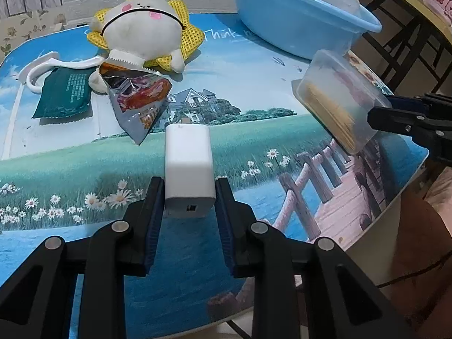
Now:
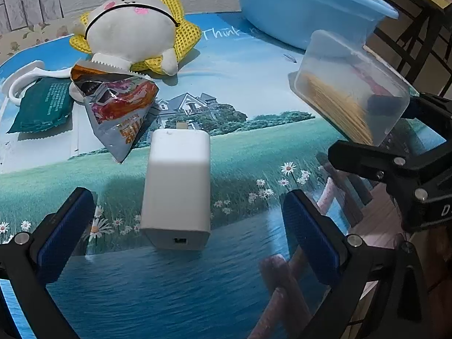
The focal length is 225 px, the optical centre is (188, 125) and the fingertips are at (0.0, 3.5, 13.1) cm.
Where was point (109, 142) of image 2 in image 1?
[131, 127]
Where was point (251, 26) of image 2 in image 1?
[246, 28]
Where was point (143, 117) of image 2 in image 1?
[158, 108]
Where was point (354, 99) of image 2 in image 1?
[343, 108]
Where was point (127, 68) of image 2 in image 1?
[141, 64]
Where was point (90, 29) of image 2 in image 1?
[108, 27]
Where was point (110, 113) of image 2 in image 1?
[133, 103]
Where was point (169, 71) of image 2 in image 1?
[177, 69]
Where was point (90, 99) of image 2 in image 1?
[115, 91]
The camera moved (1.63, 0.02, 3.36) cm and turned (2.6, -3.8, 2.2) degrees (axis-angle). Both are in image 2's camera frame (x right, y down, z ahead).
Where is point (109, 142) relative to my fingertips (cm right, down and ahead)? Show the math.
Match in image 1: (131, 127)
Lens distortion: small
Corrected for the turn = (131, 127) rotated by (-2.6, 3.8, -2.2) degrees = (147, 139)
Parallax in x = 147 - 109 = 38 px
Pixels from centre = 147 - 188 = -41 px
Depth = (focal length × move right - pixels from centre × move ahead) / parallax = (225 × 1.63 - (-41) × 3.36) / 38 = (366.75 - (-137.76)) / 38 = 504.51 / 38 = 13.3 cm
Right of the camera ≈ -4.9 cm
Down from the camera ≈ 1.0 cm
From the fingertips = (right, down, depth) - fingertips = (-4.9, 1.0, 13.3) - (0.0, 3.5, 13.1) = (-4.9, -2.5, 0.2) cm
Is that point where the fingertips would close? no
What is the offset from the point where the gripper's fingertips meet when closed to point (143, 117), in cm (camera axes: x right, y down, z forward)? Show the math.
Match in image 1: (158, 108)
Lens distortion: small
Corrected for the turn = (158, 108) rotated by (-2.6, 3.8, -2.2) degrees = (173, 119)
Parallax in x = 173 - 143 = 30 px
Pixels from centre = 173 - 188 = -15 px
Depth = (focal length × move right - pixels from centre × move ahead) / parallax = (225 × 1.63 - (-15) × 3.36) / 30 = (366.75 - (-50.4)) / 30 = 417.15 / 30 = 13.9 cm
Right of the camera = (x - centre x) × depth / focal length = (143 - 188) × 13.9 / 225 = -2.8 cm
Down from the camera = (y - centre y) × depth / focal length = (117 - 125) × 13.9 / 225 = -0.5 cm
From the fingertips = (right, down, depth) - fingertips = (-2.8, -0.5, 13.9) - (0.0, 3.5, 13.1) = (-2.8, -4.0, 0.8) cm
Is that point where the fingertips would close? no
